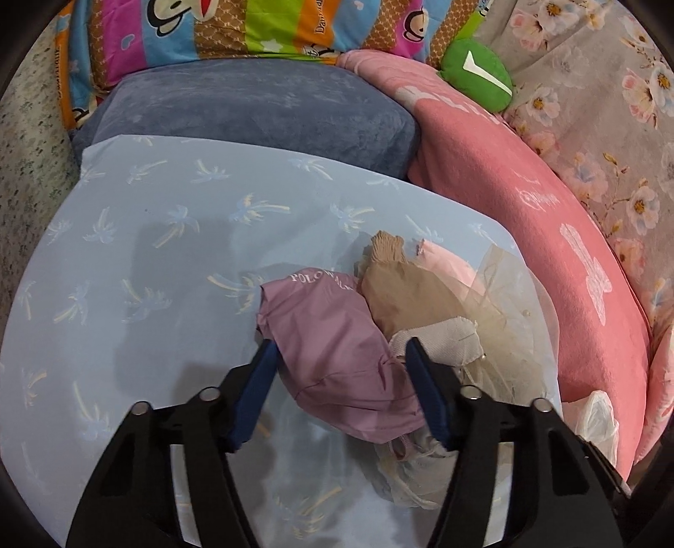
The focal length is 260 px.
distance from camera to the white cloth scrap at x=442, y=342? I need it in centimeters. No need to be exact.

15 cm.

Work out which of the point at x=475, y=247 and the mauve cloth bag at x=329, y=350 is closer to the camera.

The mauve cloth bag at x=329, y=350.

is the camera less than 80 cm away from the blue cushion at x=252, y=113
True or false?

True.

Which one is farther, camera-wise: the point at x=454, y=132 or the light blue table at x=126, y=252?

The point at x=454, y=132.

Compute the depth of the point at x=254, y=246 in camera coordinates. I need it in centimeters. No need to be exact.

21 cm.

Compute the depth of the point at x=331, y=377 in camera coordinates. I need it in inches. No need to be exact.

4 in.

